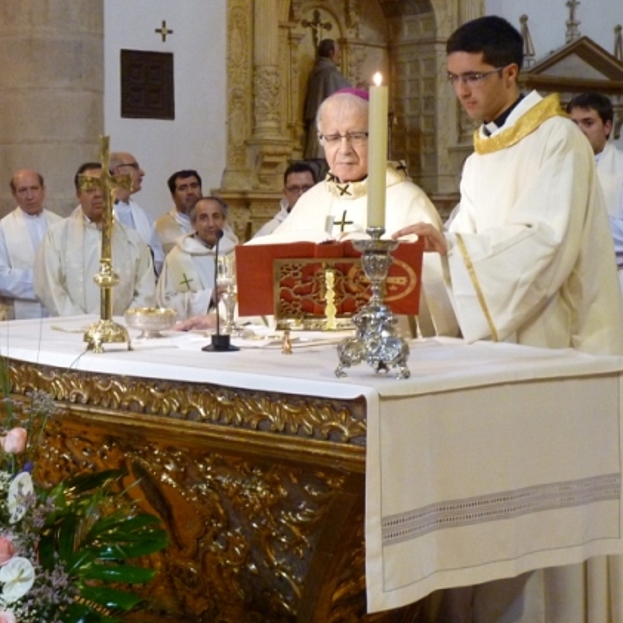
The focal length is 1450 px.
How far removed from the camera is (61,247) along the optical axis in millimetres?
7140

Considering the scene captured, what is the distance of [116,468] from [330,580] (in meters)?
0.72

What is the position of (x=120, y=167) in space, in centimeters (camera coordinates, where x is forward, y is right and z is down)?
(827, -110, -82)

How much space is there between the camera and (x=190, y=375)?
3.41 meters

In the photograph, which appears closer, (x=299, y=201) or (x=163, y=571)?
(x=163, y=571)

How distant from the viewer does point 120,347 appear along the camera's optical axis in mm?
3933

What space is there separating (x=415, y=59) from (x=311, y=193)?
8.88 m

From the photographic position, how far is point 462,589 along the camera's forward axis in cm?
430

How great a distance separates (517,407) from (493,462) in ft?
0.46

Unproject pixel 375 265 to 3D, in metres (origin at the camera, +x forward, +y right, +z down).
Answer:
(3.25, 0.14, -0.10)

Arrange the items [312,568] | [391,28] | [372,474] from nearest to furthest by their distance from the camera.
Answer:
[372,474] < [312,568] < [391,28]

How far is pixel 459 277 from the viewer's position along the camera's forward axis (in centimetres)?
381

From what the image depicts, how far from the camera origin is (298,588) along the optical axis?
3.69m

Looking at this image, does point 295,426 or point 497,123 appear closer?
point 295,426

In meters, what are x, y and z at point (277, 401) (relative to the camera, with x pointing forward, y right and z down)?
(3.23, -0.08, 0.20)

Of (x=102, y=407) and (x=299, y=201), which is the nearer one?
(x=102, y=407)

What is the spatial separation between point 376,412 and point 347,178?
1492 millimetres

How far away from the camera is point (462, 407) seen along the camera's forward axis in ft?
10.5

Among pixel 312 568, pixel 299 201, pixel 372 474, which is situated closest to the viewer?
pixel 372 474

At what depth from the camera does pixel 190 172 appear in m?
8.95

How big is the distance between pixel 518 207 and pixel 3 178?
6.61 m

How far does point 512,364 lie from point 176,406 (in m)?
0.81

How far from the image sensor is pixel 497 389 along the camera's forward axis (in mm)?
3284
